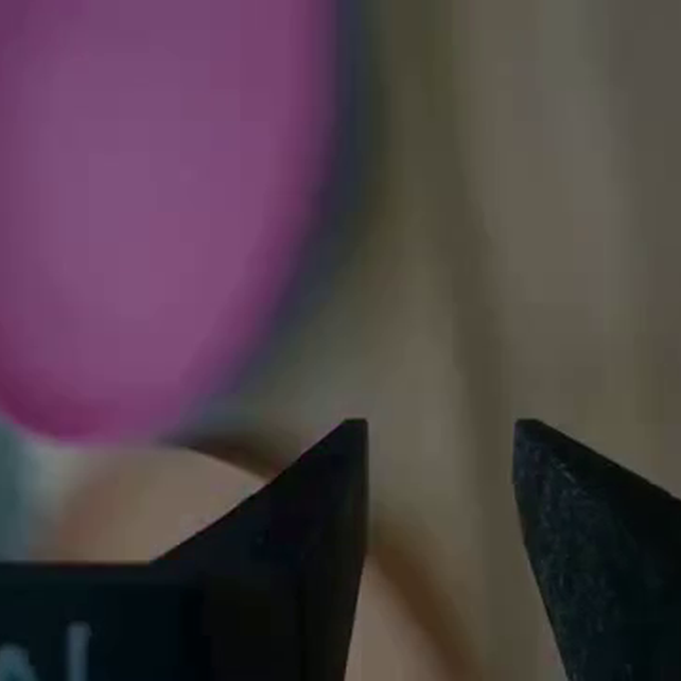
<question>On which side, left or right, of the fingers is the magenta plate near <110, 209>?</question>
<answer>left</answer>
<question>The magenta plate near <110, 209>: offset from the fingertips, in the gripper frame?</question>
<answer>left 10.6 centimetres / up 2.9 centimetres / forward 11.2 centimetres</answer>
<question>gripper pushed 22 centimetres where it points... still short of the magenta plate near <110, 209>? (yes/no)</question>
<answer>no</answer>
